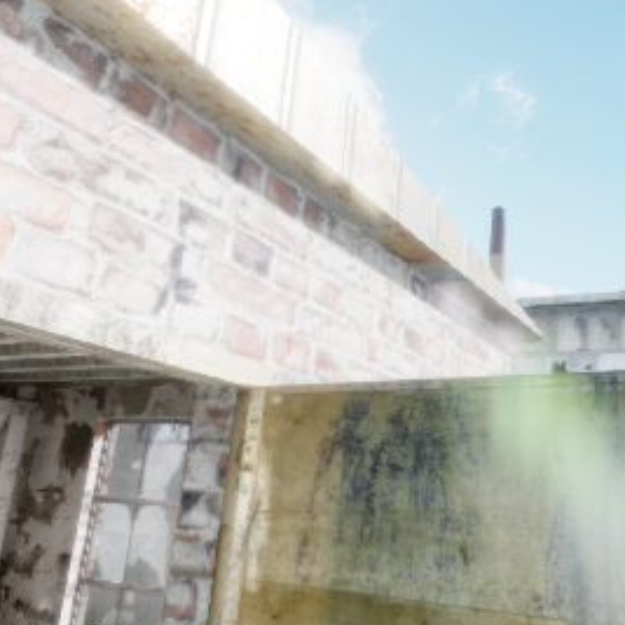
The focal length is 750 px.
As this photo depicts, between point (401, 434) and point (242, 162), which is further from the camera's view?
point (242, 162)

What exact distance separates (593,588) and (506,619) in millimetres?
299

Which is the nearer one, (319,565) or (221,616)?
(319,565)

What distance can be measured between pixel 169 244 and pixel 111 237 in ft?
0.93

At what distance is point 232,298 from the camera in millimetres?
3235

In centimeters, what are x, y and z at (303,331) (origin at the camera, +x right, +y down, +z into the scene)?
(-2, 7, 367)

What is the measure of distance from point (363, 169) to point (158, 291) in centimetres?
137

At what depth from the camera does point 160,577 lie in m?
20.1

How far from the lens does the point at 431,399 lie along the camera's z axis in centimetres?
272

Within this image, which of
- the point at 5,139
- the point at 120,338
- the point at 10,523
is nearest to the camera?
the point at 5,139

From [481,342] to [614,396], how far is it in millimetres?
3474

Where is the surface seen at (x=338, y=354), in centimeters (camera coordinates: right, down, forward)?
(16, 20, 394)

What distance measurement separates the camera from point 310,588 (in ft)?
9.34

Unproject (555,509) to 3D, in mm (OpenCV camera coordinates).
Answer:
(779, 611, 2351)

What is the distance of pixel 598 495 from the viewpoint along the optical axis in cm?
228

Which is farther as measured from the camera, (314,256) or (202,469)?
(314,256)

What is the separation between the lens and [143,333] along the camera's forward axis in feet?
9.15

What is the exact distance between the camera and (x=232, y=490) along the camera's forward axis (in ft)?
10.6

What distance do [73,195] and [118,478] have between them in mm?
20198

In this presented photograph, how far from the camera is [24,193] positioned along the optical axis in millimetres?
2411

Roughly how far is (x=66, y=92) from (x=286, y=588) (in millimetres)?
1924

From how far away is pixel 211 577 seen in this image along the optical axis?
126 inches

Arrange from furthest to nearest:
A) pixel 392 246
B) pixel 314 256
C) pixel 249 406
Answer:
pixel 392 246 → pixel 314 256 → pixel 249 406
